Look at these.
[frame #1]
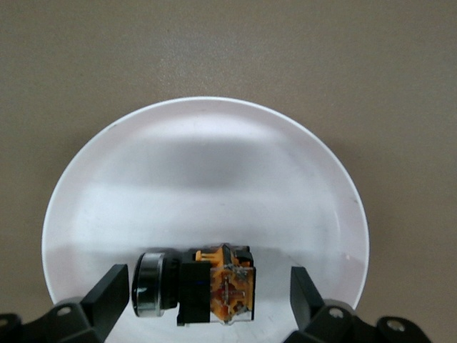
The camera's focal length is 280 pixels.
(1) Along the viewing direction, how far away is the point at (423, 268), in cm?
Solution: 18.0
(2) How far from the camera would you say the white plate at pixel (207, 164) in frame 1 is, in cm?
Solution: 16.2
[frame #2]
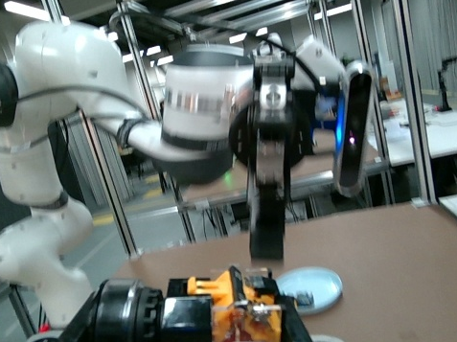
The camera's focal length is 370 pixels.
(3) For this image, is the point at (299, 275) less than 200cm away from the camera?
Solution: Yes
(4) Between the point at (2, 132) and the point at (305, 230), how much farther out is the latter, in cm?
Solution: 73.3
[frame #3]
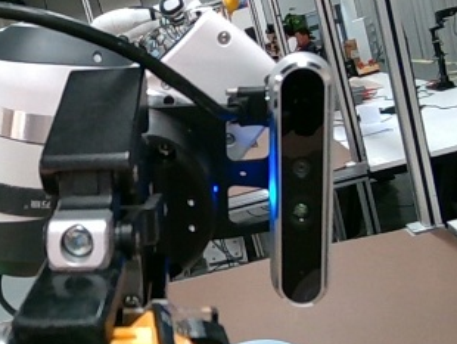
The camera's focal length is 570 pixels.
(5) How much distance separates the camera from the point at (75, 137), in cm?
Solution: 17.1
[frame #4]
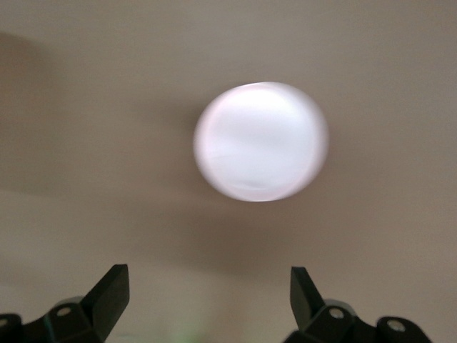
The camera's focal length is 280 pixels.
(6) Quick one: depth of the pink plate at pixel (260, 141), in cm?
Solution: 43.5
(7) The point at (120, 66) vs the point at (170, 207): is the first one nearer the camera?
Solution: Yes
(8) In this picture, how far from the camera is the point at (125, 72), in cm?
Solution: 41.2
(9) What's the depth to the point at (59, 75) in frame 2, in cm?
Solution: 53.6
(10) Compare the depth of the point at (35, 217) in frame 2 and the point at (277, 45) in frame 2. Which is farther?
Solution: point at (35, 217) in frame 2
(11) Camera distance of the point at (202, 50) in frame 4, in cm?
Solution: 39.8
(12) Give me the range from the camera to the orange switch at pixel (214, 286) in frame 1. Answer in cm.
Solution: 15.1
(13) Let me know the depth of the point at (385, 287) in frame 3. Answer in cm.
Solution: 115.8
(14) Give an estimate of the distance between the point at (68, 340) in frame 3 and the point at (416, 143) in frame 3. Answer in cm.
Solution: 131.3
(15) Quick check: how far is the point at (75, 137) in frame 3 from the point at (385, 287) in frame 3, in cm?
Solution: 107.0
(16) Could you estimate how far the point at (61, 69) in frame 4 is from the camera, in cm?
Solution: 41.4
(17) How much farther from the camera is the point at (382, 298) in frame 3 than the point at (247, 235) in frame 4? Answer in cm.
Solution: 62.5
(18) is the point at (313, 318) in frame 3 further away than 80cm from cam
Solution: Yes
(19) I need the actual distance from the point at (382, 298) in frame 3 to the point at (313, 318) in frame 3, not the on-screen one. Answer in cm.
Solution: 13.3
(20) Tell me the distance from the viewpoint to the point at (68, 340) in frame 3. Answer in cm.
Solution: 12.6
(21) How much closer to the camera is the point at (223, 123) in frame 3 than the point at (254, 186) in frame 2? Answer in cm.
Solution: 7.4
